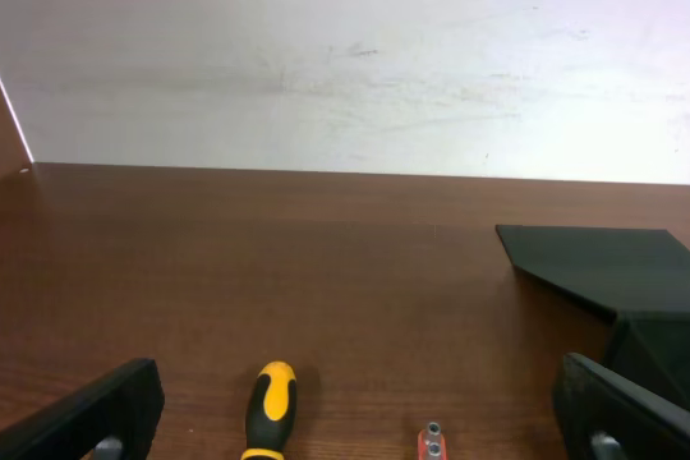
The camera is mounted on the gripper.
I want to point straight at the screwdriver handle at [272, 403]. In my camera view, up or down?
Down
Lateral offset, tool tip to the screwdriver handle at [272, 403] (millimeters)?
52 mm left
